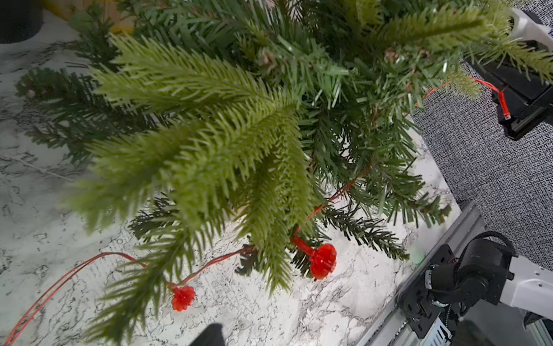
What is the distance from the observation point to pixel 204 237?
0.376 feet

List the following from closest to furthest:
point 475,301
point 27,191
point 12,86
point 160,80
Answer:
point 160,80 < point 27,191 < point 12,86 < point 475,301

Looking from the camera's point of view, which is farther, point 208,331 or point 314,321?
point 314,321

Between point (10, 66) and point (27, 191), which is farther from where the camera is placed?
point (10, 66)

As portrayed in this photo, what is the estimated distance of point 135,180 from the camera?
0.319ft

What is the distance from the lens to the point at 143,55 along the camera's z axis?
13.4 cm

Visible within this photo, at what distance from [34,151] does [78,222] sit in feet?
0.244

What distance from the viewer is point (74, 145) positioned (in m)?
0.209

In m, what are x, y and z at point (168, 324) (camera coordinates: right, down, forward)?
(-0.104, 0.143, 0.332)

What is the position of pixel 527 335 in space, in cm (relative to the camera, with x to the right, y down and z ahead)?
(59.3, 36.1, 61.1)

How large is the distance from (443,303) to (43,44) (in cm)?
65.3

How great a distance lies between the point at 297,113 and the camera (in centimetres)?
18.8

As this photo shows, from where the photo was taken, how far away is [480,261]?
1.353 feet

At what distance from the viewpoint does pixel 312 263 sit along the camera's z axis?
178mm

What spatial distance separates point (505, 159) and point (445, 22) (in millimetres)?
699

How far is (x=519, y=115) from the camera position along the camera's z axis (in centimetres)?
25.7

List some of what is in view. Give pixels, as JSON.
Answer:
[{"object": "string lights", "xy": [322, 260]}]

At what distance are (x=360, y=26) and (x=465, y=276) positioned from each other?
1.457 ft
